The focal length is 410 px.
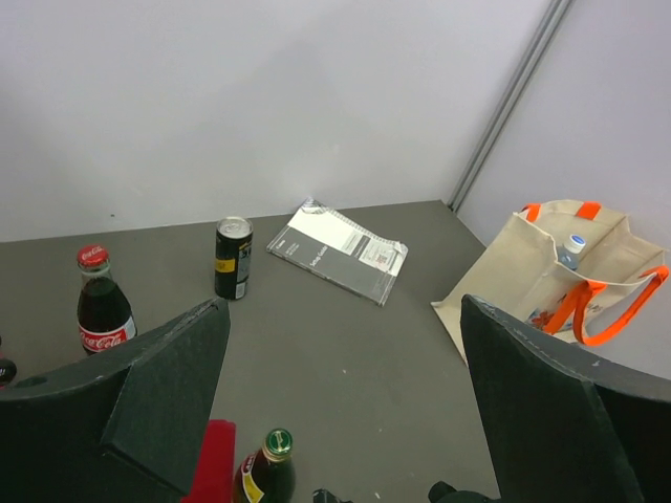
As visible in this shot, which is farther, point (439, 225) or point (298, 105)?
point (439, 225)

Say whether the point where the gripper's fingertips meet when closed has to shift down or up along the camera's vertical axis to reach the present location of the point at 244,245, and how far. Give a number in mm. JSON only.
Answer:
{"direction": "up", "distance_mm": 29}

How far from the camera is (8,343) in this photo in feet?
1.84

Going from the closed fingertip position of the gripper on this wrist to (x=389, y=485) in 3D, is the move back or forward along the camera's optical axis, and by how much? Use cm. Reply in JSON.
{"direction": "forward", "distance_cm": 40.2}

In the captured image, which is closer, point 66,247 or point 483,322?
point 483,322

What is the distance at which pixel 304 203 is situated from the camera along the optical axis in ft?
3.00

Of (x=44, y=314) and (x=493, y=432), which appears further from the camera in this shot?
(x=44, y=314)

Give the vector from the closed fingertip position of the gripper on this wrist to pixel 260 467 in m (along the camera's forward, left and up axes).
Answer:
(0.248, 0.080, -0.192)

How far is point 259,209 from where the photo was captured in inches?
34.65

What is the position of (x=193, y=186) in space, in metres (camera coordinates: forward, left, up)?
(0.770, 0.278, 0.125)

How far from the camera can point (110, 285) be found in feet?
1.44

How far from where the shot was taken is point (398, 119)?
34.83 inches

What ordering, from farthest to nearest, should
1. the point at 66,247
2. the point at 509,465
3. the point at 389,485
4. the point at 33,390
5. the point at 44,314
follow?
the point at 66,247 > the point at 44,314 > the point at 389,485 > the point at 509,465 > the point at 33,390

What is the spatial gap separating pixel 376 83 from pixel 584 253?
54.8 cm

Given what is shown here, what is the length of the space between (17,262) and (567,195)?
1.06m

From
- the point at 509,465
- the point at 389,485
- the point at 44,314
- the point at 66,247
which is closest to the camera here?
the point at 509,465

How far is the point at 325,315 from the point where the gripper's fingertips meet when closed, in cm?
59.8

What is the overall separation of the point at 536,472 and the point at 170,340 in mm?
90

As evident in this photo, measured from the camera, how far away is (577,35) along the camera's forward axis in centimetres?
82.7

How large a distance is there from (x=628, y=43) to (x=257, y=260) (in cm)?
80.5

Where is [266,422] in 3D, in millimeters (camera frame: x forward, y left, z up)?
(572, 104, -239)

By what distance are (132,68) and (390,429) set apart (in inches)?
25.82

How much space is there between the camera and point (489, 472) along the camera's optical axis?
601 mm

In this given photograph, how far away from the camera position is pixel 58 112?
1.936ft

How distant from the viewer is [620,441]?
2.42 inches

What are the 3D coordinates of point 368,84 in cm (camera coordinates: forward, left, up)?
(79.0, -5.3, 32.5)

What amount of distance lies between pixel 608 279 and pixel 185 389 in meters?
0.89
